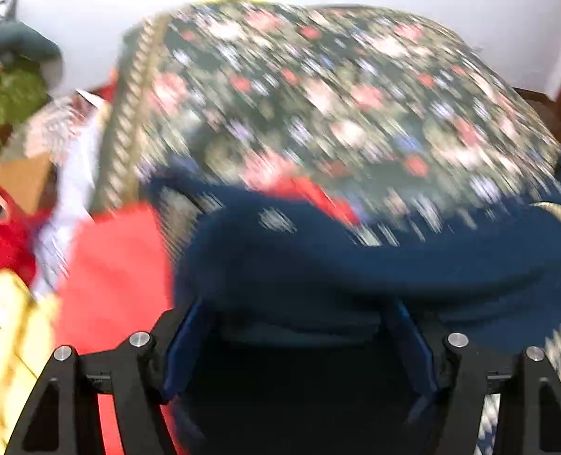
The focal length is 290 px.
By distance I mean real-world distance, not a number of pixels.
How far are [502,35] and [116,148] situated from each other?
1812mm

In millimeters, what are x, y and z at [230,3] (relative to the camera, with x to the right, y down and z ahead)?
(-90, -367, 364)

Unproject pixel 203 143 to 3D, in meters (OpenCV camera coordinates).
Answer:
(-0.084, -0.090, 0.293)

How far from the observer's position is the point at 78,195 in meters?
0.273

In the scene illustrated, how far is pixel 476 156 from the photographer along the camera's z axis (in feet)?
0.714

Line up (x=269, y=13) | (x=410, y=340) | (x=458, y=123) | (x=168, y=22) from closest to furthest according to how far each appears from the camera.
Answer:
1. (x=410, y=340)
2. (x=458, y=123)
3. (x=168, y=22)
4. (x=269, y=13)

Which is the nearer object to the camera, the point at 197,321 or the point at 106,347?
the point at 197,321

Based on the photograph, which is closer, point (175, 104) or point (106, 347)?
point (106, 347)

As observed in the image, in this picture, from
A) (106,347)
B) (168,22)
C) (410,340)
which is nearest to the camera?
(410,340)

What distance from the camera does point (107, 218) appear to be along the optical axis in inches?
8.09

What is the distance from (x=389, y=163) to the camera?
0.246m

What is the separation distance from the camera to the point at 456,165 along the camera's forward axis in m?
0.218

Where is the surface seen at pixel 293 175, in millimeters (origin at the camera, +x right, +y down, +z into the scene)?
(14, -57, 311)

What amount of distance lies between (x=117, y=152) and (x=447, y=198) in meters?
0.333

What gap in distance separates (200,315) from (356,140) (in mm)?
280

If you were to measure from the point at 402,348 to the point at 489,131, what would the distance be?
342 millimetres

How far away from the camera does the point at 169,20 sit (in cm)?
31.9

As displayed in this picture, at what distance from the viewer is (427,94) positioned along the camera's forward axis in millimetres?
304

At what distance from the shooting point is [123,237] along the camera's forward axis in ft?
0.632

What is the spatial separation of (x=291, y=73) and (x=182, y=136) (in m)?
0.159

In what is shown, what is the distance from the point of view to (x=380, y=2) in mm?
900

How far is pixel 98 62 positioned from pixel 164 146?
1.232m

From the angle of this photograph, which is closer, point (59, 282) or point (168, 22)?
point (59, 282)
